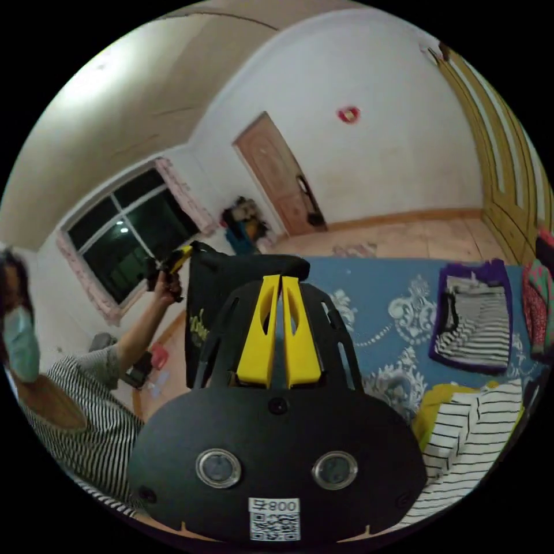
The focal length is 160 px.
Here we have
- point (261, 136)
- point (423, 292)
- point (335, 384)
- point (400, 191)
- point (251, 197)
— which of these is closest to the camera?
point (335, 384)

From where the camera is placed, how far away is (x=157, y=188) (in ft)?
9.205

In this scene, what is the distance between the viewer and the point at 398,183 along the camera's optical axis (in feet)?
5.661

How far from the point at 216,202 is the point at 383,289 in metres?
4.053

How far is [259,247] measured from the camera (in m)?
3.458

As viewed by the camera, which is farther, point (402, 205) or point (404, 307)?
point (402, 205)

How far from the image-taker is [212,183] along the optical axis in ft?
11.345

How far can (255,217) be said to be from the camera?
342.8 cm

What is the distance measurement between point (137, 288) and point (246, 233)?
2.668 m

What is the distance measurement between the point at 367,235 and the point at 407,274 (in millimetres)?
1824

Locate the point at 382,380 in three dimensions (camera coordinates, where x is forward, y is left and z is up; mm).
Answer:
(411, -344, -323)

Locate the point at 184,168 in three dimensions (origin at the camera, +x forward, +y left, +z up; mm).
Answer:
(2981, 2274, 2738)

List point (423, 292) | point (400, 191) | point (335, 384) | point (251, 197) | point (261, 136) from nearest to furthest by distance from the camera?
point (335, 384), point (423, 292), point (400, 191), point (261, 136), point (251, 197)

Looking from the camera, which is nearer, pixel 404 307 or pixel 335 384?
pixel 335 384

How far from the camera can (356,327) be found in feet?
2.027

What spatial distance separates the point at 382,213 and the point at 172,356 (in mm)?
4311

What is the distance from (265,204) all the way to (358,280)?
309.5cm

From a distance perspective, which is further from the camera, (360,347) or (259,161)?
(259,161)

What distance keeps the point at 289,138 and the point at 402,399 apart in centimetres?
327.3

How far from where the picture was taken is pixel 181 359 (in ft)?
7.065

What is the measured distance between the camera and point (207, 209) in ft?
11.273

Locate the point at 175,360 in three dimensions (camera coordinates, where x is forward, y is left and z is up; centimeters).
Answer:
(221.3, 174.4, -132.5)

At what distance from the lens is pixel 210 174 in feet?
10.972
